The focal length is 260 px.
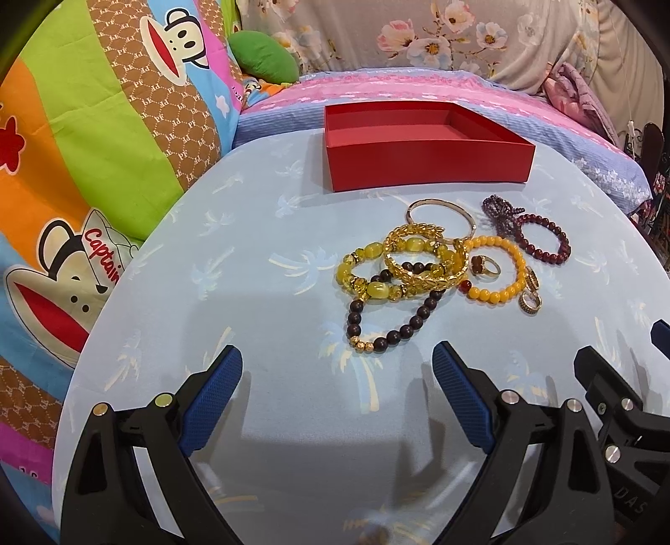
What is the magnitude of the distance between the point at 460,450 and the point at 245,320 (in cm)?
14.8

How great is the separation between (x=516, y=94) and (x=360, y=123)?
101.6 cm

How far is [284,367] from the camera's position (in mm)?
135

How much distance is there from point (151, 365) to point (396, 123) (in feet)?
1.586

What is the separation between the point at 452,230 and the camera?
0.195 meters

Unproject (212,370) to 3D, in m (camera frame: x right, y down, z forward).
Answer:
(-0.049, 0.039, 0.089)

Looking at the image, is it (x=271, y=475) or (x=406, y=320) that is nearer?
(x=271, y=475)

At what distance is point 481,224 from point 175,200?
15.38 inches

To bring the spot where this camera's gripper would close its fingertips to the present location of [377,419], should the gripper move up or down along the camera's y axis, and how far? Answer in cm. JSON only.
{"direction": "down", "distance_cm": 3.7}

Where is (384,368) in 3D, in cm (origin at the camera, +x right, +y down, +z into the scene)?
(2.6, 5.1, 12.8)

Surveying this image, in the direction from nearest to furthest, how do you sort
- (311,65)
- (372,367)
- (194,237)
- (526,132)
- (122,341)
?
(372,367) < (122,341) < (194,237) < (526,132) < (311,65)

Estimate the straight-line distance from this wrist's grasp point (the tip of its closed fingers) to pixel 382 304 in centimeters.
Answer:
4.2

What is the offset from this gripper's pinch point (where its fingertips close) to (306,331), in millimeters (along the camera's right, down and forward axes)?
(-17, 0, 19)

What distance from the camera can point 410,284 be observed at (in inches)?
6.02

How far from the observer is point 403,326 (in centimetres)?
13.7

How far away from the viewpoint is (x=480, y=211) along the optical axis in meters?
0.208

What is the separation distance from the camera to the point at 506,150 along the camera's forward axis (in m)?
0.210

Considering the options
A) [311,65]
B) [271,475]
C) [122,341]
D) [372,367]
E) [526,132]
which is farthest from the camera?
[311,65]

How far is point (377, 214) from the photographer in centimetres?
21.8

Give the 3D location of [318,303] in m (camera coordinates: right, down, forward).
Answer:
(-0.011, 0.020, 0.163)

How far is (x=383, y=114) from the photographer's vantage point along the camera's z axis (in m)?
0.386

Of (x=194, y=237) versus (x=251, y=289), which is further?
(x=194, y=237)

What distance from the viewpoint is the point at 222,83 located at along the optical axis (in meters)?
0.421

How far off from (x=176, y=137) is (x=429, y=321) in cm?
41.8

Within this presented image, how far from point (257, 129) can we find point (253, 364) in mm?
531

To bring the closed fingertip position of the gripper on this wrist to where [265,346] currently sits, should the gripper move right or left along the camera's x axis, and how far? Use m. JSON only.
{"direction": "left", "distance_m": 0.041}

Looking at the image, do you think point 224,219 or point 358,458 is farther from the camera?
point 224,219
